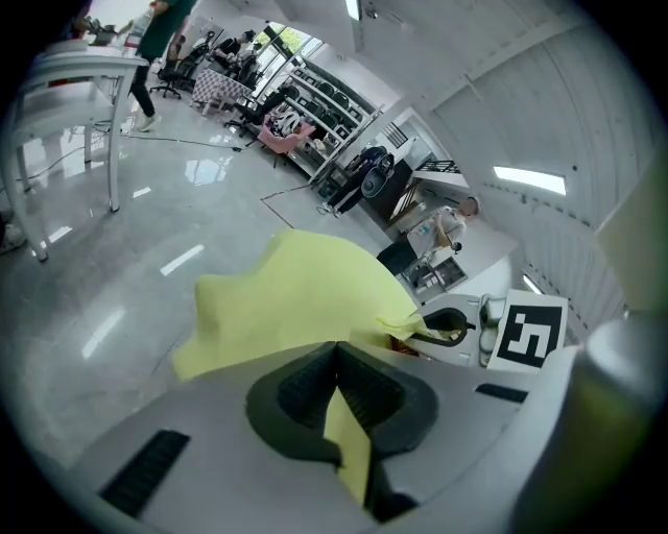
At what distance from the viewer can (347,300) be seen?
24.6 cm

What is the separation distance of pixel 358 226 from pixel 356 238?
2.104 feet

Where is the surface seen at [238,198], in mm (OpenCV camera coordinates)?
(-870, -622, 1256)

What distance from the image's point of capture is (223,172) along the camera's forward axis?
1280mm

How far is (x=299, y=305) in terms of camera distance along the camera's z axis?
0.586 ft

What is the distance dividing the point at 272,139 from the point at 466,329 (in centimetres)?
277.6

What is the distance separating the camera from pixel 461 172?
2594 mm

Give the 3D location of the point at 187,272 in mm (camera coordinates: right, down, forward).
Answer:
(-791, 36, 673)

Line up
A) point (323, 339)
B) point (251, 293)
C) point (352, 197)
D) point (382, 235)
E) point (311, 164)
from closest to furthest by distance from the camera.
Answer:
1. point (251, 293)
2. point (323, 339)
3. point (352, 197)
4. point (311, 164)
5. point (382, 235)

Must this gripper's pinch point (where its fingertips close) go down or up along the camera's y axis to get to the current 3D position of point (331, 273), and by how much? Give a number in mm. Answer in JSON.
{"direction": "up", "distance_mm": 41}

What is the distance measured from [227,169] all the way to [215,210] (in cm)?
72.5

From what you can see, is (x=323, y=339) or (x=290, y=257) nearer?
(x=323, y=339)

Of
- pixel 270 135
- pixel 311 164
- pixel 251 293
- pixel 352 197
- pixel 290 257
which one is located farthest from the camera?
pixel 311 164

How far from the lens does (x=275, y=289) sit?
0.549ft

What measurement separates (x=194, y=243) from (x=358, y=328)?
3.510ft

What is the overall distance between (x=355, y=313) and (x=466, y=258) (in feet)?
14.331

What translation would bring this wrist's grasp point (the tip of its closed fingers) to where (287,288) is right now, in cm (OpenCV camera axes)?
(-6.2, -2.7, 7.0)

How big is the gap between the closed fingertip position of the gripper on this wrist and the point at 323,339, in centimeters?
7.4

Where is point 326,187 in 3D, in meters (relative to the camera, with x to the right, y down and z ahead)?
(-0.135, -1.520, 2.833)

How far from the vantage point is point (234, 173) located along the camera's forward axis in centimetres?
139.0

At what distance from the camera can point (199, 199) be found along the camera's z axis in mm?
940

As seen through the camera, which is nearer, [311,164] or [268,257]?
[268,257]

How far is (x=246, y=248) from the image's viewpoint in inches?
41.52

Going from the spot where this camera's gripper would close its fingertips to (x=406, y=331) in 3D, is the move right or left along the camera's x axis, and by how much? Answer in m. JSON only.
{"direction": "right", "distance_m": 0.092}

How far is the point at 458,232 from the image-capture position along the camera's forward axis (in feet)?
4.351

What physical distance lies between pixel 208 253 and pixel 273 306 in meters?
0.974

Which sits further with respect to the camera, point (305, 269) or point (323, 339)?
point (305, 269)
